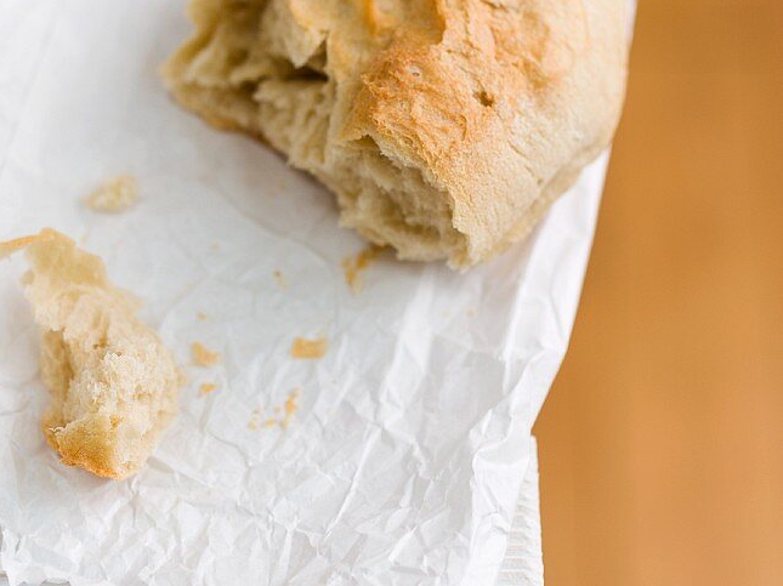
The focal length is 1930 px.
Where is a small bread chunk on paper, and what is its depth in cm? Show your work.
Pixel: (96, 358)
Edges: (45, 227), (136, 471)
Apparent span = sqrt((136 - 45)^2 + (471 - 227)^2) = 260 px
Physical span ≈ 5.4 cm
Distance = focal length * physical span / apparent span = 1930 * 5.4 / 260 = 40.1 cm
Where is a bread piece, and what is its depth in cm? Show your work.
Pixel: (419, 50)
Edges: (191, 10), (623, 90)
Apparent span = sqrt((623 - 191)^2 + (90 - 10)^2) = 439 px
Physical span ≈ 9.6 cm
Distance = focal length * physical span / apparent span = 1930 * 9.6 / 439 = 42.2 cm
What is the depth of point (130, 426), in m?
0.394
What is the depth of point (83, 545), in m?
0.392
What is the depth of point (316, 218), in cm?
43.7
